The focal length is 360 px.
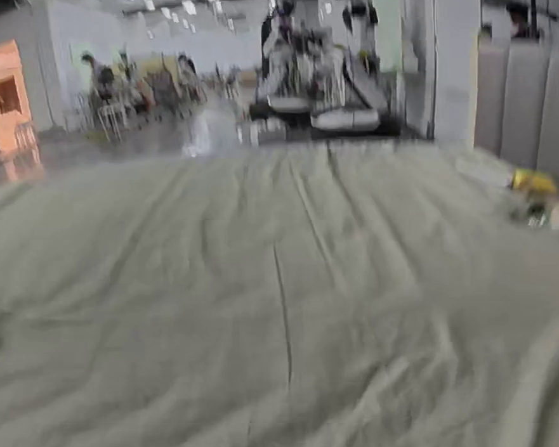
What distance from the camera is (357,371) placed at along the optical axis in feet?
0.86

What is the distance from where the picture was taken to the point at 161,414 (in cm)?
22.0

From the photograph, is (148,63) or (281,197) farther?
(148,63)

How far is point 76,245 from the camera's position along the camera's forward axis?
476 millimetres

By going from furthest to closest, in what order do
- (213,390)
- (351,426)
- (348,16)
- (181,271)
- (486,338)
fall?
(348,16)
(181,271)
(486,338)
(213,390)
(351,426)

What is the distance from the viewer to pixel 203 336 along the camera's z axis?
0.984 feet

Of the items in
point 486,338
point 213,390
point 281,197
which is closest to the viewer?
point 213,390

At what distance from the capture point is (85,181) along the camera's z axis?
823 millimetres

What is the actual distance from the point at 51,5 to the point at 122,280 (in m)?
7.78

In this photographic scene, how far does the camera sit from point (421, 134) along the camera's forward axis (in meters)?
3.57

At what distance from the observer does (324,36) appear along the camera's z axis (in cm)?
251.7

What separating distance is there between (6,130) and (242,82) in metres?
4.80

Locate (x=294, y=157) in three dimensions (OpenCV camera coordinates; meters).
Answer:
(0.038, -0.160, 0.869)

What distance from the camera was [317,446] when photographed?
20.0cm

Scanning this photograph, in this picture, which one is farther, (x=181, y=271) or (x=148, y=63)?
(x=148, y=63)

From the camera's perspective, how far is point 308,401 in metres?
0.23

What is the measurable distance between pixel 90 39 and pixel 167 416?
781.2 cm

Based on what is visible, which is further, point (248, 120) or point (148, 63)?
point (148, 63)

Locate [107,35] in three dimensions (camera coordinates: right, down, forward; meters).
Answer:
(-3.147, -3.880, 6.052)

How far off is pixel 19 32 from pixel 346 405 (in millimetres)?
8162

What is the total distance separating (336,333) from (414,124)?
158.60 inches

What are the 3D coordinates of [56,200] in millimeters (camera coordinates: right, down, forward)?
(-488, -71, 700)

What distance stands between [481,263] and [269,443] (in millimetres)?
346
